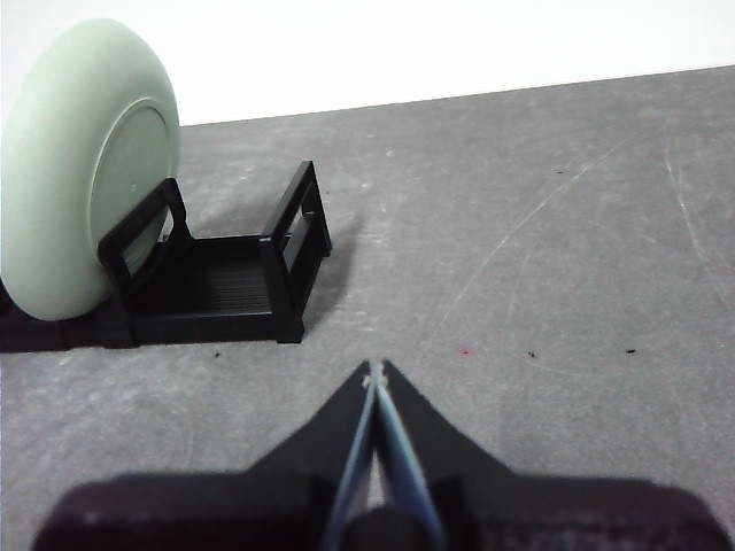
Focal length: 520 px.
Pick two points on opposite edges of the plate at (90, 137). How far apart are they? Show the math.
Actual size ≈ 17.3 cm
Edge pixels: (8, 293), (146, 44)
Size in pixels = sqrt((146 - 8)^2 + (293 - 44)^2) = 285 px
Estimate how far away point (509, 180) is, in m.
0.491
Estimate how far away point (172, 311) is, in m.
0.374
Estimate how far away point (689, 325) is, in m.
0.302
